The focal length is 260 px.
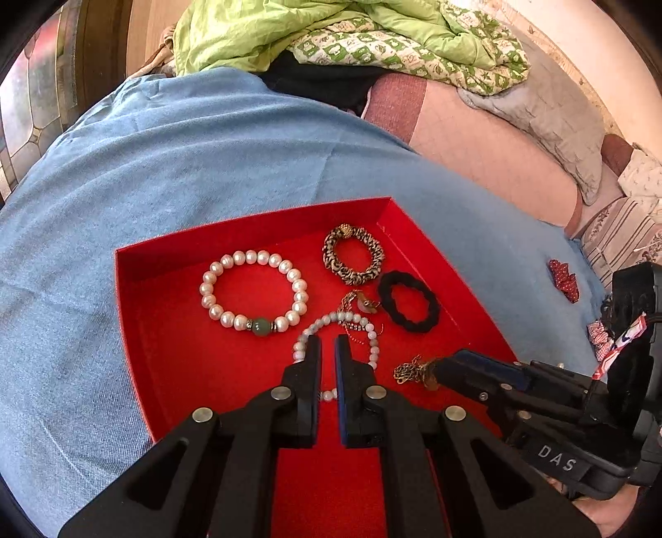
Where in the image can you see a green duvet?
(331, 32)

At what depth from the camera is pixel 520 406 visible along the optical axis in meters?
0.083

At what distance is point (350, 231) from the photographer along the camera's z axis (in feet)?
0.717

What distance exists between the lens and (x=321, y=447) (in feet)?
0.394

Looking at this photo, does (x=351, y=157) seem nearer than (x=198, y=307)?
No

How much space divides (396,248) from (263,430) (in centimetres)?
20.9

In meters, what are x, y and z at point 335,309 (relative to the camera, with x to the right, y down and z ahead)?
(0.005, 0.023, 0.177)

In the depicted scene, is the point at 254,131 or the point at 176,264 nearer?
the point at 176,264

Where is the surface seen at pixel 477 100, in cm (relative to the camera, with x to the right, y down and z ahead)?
(33.3, -39.6, 39.5)

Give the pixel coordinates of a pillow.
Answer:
[550,111]

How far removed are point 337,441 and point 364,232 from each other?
17.1 centimetres

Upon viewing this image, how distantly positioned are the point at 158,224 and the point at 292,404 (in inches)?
7.14

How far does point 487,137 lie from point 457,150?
9.3cm

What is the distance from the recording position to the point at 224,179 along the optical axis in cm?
22.5

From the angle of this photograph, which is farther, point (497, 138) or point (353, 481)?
point (497, 138)

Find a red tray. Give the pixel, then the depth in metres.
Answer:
[248,223], 0.165 metres

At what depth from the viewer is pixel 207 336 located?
13.7cm

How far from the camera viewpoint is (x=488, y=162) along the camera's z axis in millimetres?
475

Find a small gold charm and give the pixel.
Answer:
(366, 301)

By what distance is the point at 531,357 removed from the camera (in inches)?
8.51

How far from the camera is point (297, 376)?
0.294 ft

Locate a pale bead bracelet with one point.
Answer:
(331,318)

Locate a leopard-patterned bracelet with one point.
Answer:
[352,278]
